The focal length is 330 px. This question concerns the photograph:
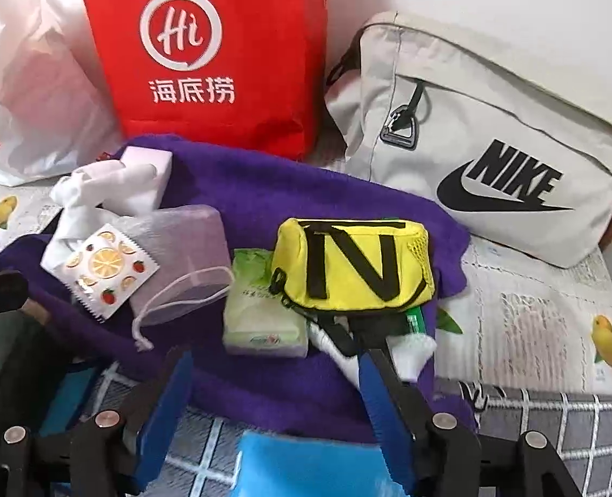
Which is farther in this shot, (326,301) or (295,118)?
(295,118)

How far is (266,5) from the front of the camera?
21.7 centimetres

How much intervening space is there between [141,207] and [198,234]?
0.213 feet

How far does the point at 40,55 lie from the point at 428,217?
43.4cm

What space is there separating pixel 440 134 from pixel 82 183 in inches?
11.76

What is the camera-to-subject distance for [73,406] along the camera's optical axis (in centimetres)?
17.6

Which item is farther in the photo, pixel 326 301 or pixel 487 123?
pixel 487 123

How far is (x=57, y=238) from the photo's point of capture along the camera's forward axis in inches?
8.79

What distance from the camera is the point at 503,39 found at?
0.965 ft

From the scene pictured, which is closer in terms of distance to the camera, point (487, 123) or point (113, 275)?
point (113, 275)

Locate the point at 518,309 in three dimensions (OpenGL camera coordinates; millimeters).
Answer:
(195, -52, -254)

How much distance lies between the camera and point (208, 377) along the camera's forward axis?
0.563 feet

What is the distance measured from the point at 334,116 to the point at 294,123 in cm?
4.2

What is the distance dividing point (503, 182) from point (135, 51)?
36.6cm

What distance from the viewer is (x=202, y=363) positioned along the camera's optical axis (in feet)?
0.683

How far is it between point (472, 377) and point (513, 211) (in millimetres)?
154

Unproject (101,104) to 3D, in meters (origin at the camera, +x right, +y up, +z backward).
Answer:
(-0.245, 0.183, -0.326)

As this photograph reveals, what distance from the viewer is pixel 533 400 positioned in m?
0.187

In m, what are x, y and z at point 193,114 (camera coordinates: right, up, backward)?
(-0.112, 0.140, -0.309)

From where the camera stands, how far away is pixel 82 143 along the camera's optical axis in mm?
322

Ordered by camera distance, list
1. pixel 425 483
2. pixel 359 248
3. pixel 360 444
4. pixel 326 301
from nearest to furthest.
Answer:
1. pixel 425 483
2. pixel 360 444
3. pixel 326 301
4. pixel 359 248

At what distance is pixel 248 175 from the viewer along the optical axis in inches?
12.36

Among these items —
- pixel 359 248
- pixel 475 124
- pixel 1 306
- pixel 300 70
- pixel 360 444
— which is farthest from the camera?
pixel 300 70
